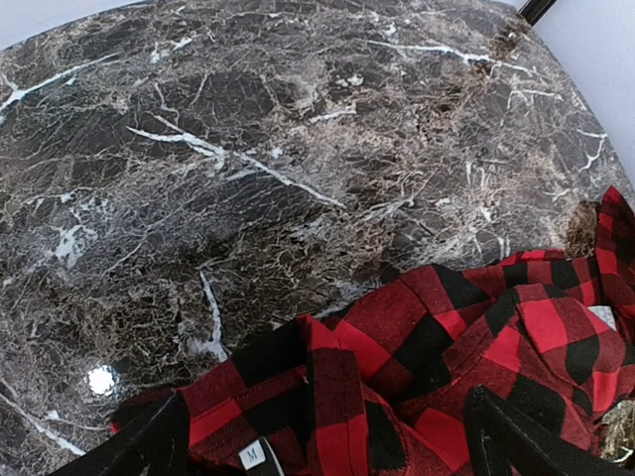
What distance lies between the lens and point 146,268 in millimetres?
194

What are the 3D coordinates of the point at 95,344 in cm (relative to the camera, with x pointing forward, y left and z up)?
(17.2, 13.2, -6.6)

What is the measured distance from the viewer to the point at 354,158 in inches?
9.91

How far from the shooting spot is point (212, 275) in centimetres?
20.3

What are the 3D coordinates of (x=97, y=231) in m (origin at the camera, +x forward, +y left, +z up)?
(0.192, 0.140, 0.003)

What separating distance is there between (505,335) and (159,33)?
36.0 cm

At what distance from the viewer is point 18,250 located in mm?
172

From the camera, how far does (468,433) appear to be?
7.3 centimetres

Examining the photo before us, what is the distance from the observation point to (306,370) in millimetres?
150

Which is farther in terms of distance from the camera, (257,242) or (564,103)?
(564,103)

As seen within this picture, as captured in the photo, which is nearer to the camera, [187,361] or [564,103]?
[187,361]

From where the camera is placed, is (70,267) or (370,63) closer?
(70,267)

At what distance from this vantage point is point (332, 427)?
112mm

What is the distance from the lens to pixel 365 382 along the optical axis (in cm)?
17.7

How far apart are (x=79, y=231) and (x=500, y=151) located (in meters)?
0.368

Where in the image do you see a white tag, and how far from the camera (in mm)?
[252, 455], 119 mm

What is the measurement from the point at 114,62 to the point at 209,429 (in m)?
0.283

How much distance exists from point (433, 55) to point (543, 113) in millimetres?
171
